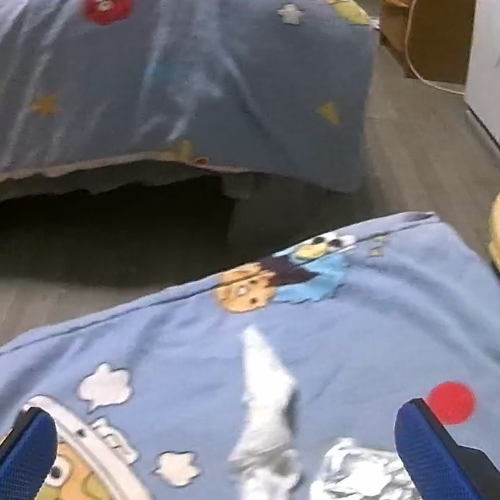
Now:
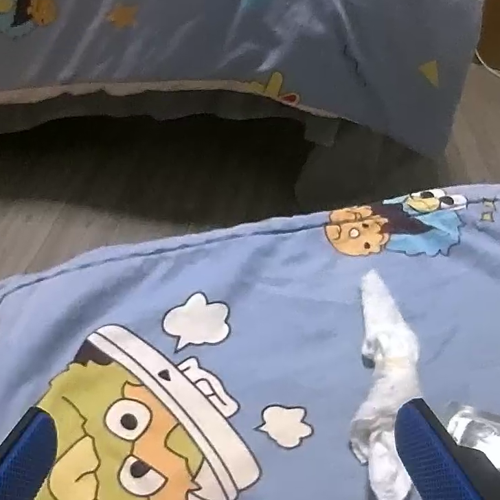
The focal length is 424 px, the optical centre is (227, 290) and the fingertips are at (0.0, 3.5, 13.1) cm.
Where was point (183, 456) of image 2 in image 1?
[97, 497]
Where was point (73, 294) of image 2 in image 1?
[8, 373]
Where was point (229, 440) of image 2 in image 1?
[132, 482]
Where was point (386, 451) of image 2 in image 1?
[260, 485]
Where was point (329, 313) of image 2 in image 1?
[215, 368]
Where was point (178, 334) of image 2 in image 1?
[90, 399]
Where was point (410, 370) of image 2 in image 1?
[273, 415]
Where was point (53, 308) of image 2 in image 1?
out of view
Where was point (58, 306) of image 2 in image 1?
out of view
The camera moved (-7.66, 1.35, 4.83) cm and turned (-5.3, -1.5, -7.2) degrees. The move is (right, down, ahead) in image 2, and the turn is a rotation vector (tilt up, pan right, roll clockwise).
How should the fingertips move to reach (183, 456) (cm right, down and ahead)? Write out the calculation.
In image 1: (97, 497)
Lens distortion: too large to triangulate
Depth by eye: about 23.1 cm
Right of the camera: about -2.5 cm
Down from the camera: about 9.6 cm
From the fingertips = (right, down, depth) - fingertips = (-2.5, 9.6, 23.1) - (0.0, 3.5, 13.1) = (-2.5, 6.1, 10.0) cm
Between the fingers? no
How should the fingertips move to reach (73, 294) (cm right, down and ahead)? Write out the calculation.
In image 1: (8, 373)
Lens distortion: too large to triangulate
Depth by eye: about 29.2 cm
Right of the camera: about -11.2 cm
Down from the camera: about 0.3 cm
From the fingertips = (right, down, depth) - fingertips = (-11.2, 0.3, 29.2) - (0.0, 3.5, 13.1) = (-11.2, -3.2, 16.1) cm
Between the fingers? no
